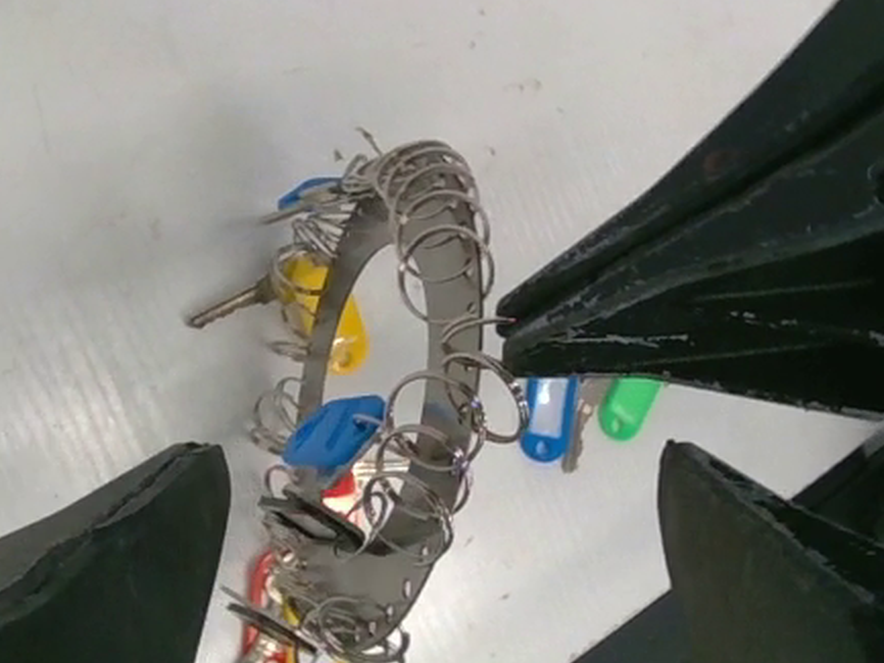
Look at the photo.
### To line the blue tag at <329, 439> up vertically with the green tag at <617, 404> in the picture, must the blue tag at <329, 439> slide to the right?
yes

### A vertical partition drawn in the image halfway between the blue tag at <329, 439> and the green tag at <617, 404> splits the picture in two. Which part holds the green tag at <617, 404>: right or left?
right

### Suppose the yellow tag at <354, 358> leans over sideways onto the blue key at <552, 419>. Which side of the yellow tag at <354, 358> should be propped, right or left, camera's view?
right

